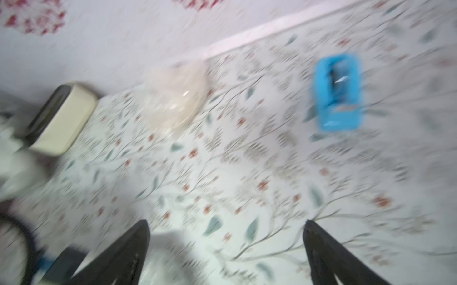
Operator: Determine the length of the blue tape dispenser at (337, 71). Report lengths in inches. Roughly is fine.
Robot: 4 inches
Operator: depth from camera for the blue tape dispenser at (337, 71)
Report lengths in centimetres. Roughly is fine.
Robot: 23 centimetres
